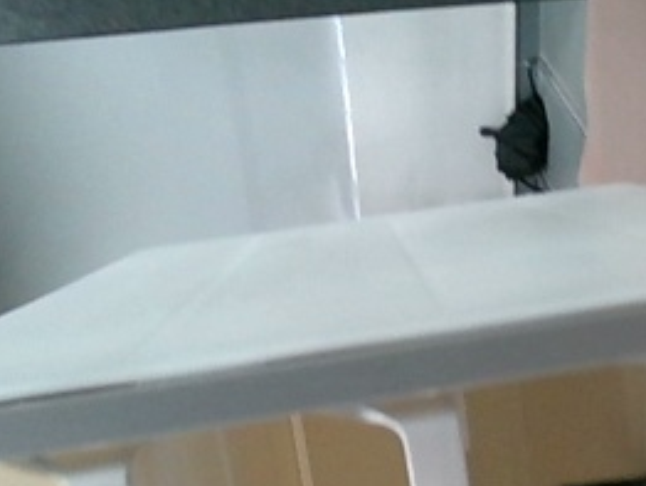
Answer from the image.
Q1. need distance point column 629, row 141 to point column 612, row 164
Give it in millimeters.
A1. 42 mm.

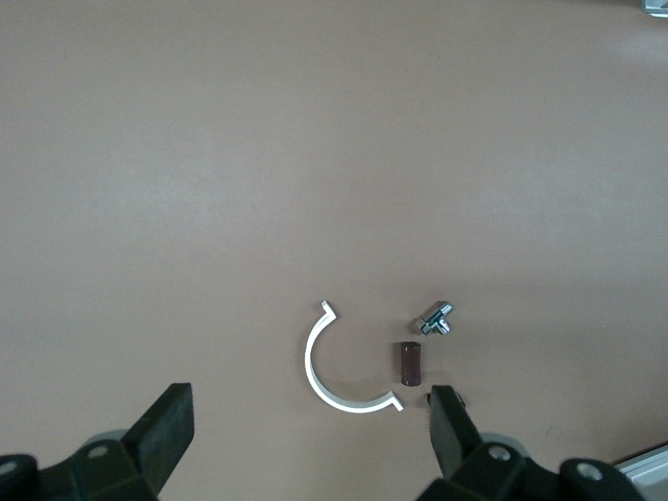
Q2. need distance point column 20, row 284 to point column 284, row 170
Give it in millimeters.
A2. 431 mm.

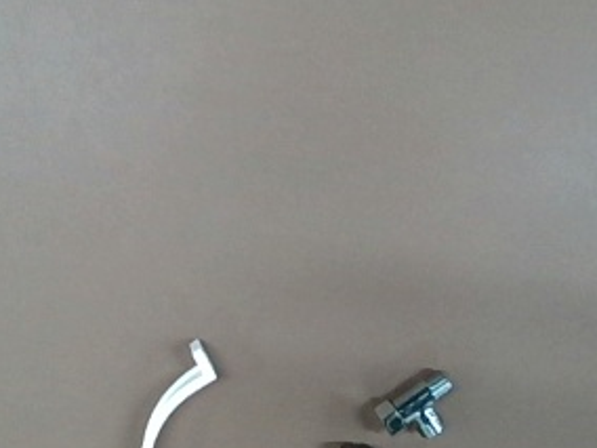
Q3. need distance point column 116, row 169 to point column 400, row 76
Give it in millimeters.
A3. 216 mm.

